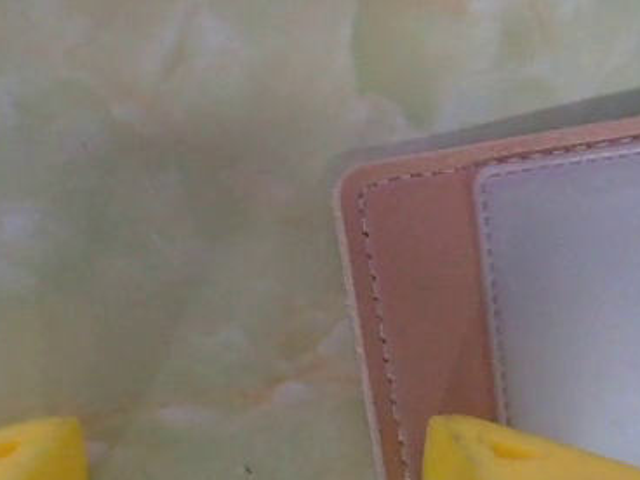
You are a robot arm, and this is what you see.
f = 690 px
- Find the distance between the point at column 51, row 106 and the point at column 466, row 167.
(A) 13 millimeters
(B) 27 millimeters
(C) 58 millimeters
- (C) 58 millimeters
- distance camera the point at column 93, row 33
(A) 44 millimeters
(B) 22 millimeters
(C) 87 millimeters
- (C) 87 millimeters
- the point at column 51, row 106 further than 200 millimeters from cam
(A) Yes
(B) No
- (B) No
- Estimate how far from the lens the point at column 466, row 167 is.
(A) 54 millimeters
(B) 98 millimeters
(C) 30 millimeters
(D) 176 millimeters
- (B) 98 millimeters
